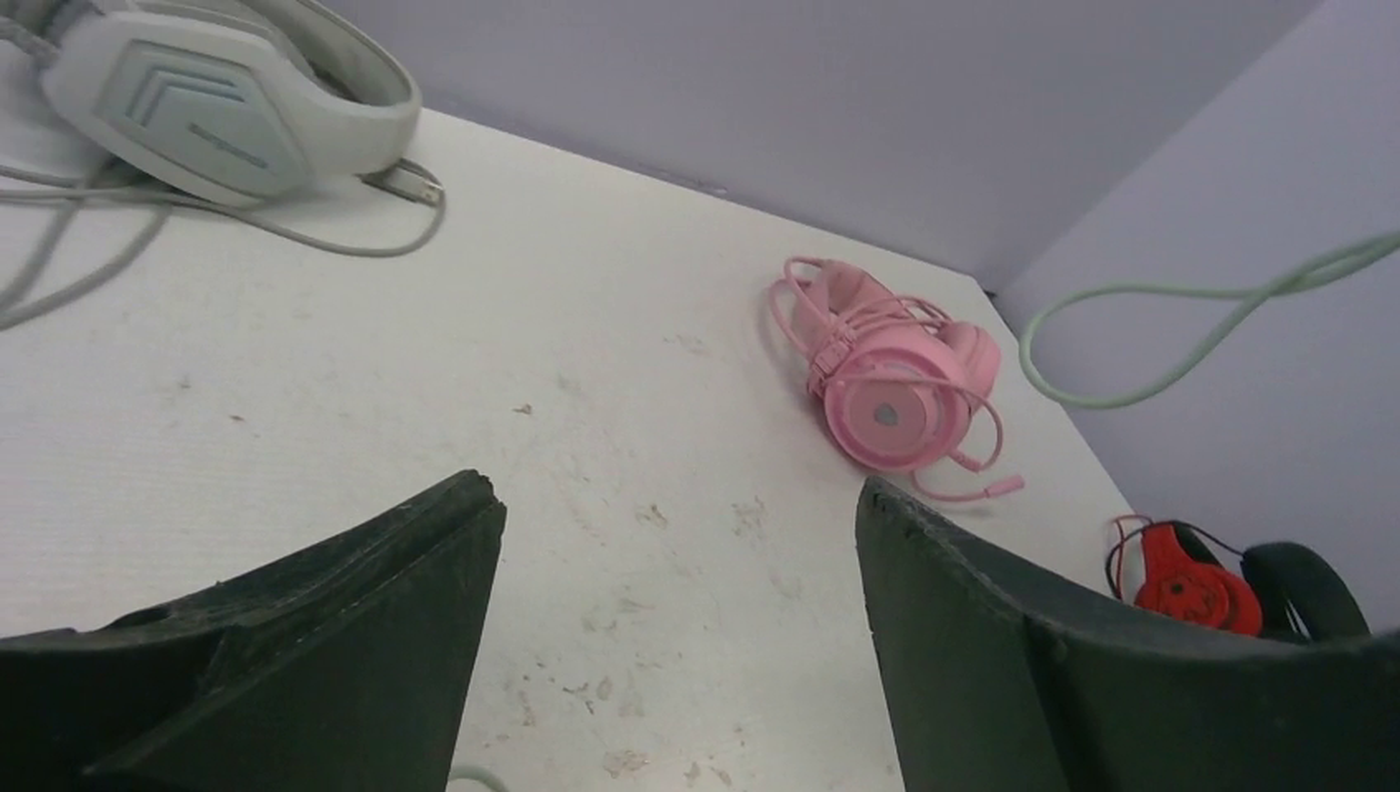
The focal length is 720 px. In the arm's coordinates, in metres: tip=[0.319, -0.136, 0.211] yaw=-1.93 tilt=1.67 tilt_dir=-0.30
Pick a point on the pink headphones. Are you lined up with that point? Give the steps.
Pink headphones: pixel (902, 375)
Where the gripper would land, going straight down: (416, 773)
Gap right in the image ≈ 0.226 m
Gap up in the image ≈ 0.266 m
Image right, in the arm's axes = (cos(yaw), sin(yaw)) = (cos(-1.93), sin(-1.93)) = (-0.352, -0.936)
Image up, in the arm's axes = (-sin(yaw), cos(yaw)) = (0.936, -0.352)
Move = gap right · image right + gap up · image up = 0.226 · (-0.352, -0.936) + 0.266 · (0.936, -0.352) = (0.169, -0.305) m
New position = tip + move = (0.319, -0.136) + (0.169, -0.305) = (0.488, -0.441) m
Length of the move = √(0.169² + (-0.305)²) = 0.349 m
Lined up (within 0.02 m)? 0.349 ≥ 0.02, so no
